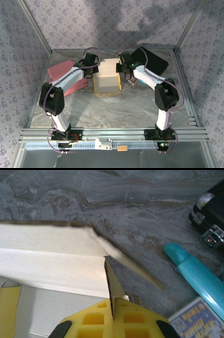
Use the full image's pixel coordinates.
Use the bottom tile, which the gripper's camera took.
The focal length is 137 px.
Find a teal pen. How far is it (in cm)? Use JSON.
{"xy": [196, 275], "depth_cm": 18.2}
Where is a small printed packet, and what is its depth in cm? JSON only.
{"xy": [196, 320], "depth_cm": 17.8}
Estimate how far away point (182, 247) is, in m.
0.204
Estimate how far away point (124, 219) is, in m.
0.261
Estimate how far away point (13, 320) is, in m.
0.222
